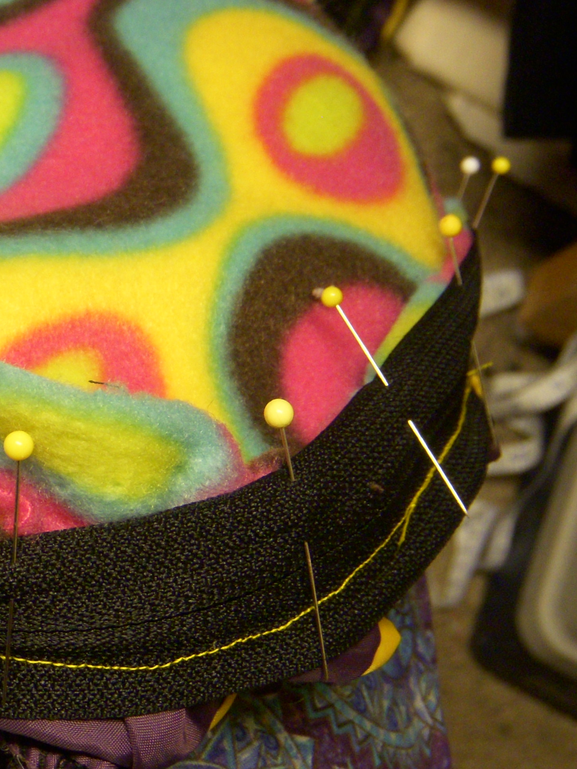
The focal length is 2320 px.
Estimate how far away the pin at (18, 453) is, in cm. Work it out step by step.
Edge pixels: (9, 433), (6, 701)
Actual size ≈ 4.2 cm
Apparent size = √((9 − 6)² + (701 − 433)²) = 268 px
Distance from the camera = focal length × actual size ÷ apparent size = 2320 × 4.2 ÷ 268 = 36.4 cm
